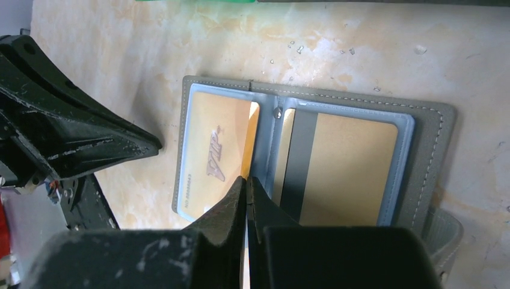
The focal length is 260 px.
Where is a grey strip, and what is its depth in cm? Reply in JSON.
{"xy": [305, 118], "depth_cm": 13.3}
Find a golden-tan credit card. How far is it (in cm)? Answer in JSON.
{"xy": [335, 150], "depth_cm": 12.4}
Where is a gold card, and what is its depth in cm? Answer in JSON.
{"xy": [224, 117], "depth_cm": 15.7}
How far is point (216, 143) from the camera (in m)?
0.163
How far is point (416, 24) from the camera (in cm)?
10.7
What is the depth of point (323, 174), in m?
0.127
